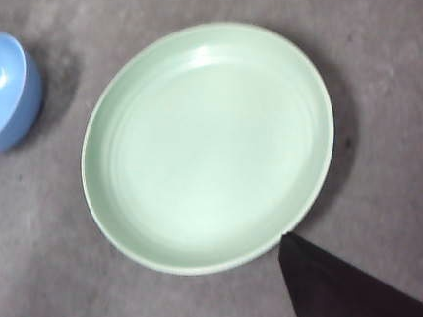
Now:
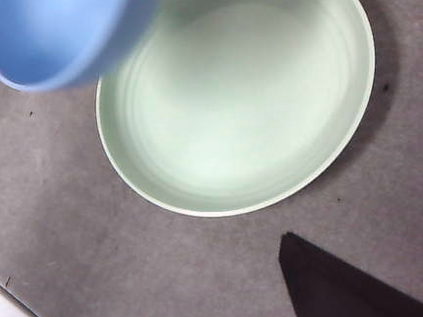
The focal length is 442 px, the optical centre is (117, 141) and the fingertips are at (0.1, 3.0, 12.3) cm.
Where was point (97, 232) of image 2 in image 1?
[88, 293]
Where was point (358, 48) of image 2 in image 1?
[318, 109]
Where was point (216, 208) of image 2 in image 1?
[201, 263]
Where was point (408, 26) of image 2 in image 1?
[363, 87]
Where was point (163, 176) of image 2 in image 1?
[149, 235]
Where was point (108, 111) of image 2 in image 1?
[93, 174]
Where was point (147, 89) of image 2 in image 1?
[130, 150]
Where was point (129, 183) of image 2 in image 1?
[115, 243]
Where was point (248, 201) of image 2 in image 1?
[231, 255]
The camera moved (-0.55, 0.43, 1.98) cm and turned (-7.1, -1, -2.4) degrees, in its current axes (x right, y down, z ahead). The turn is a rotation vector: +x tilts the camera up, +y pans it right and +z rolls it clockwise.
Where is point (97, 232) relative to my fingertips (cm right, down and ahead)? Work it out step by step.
Match in image 1: (88, 293)
Lens distortion: small
Corrected for the turn = (88, 293) rotated by (7.1, 1, 2.4) degrees = (92, 233)
Shift in x = 92 - 97 = -5 px, too small to triangulate
Estimated depth ≈ 36.0 cm
Right of the camera = (x - centre x) × depth / focal length = (97 - 117) × 36.0 / 442 = -1.6 cm
Down from the camera = (y - centre y) × depth / focal length = (232 - 141) × 36.0 / 442 = 7.4 cm
Offset = (right, down, depth) - fingertips = (-1.6, 7.4, 36.0) - (0.1, 3.0, 12.3) = (-1.7, 4.4, 23.7) cm
Is that point where the fingertips would close? no
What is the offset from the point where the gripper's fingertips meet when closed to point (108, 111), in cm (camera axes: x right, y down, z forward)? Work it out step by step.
Match in image 1: (93, 174)
Lens distortion: small
Corrected for the turn = (93, 174) rotated by (7.1, 1, 2.4) degrees = (101, 118)
Shift in x = 101 - 108 = -7 px, too small to triangulate
Estimated depth ≈ 35.7 cm
Right of the camera = (x - centre x) × depth / focal length = (108 - 117) × 35.7 / 442 = -0.7 cm
Down from the camera = (y - centre y) × depth / focal length = (111 - 141) × 35.7 / 442 = -2.4 cm
Offset = (right, down, depth) - fingertips = (-0.7, -2.4, 35.7) - (0.1, 3.0, 12.3) = (-0.8, -5.4, 23.4) cm
Is that point where the fingertips would close? no
